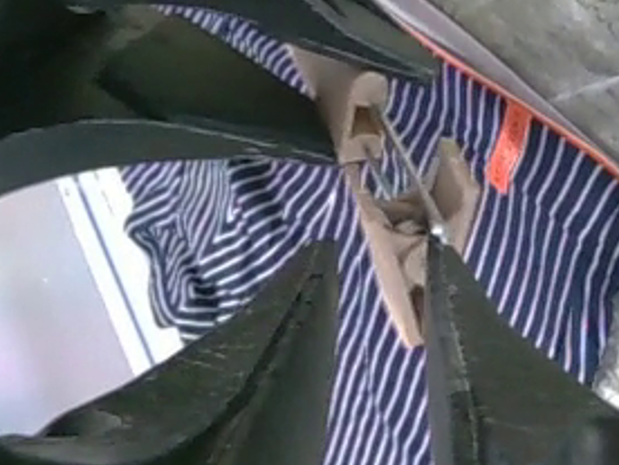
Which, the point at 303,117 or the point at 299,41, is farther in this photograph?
the point at 303,117

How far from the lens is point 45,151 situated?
7.27 inches

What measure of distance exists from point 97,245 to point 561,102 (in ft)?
1.181

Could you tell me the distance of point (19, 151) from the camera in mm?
177

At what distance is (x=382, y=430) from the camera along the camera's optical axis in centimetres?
35.6

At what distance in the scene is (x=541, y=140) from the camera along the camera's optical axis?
26.5 cm

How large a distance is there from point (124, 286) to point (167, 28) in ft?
1.068

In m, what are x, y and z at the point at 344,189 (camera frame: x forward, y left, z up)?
(0.349, -0.014, 0.017)

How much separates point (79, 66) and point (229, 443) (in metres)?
0.134

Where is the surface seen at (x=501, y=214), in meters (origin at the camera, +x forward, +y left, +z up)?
(0.283, -0.062, 0.006)

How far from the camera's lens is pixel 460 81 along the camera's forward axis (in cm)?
29.0

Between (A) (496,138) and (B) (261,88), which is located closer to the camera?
(B) (261,88)

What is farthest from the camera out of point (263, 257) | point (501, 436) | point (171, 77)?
point (263, 257)

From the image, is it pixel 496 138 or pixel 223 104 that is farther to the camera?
pixel 496 138

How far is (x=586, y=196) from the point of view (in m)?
0.255

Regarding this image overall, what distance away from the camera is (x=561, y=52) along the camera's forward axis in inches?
10.19

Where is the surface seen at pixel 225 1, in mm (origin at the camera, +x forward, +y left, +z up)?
(186, 18, 49)

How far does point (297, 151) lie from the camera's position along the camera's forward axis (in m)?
0.232

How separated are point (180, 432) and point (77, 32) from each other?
0.147 meters

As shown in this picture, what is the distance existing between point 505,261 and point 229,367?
204 millimetres

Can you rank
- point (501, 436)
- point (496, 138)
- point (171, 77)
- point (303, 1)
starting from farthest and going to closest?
point (496, 138), point (171, 77), point (303, 1), point (501, 436)

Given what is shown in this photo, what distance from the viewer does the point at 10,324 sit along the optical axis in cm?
72.4

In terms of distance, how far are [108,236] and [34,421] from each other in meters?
0.235
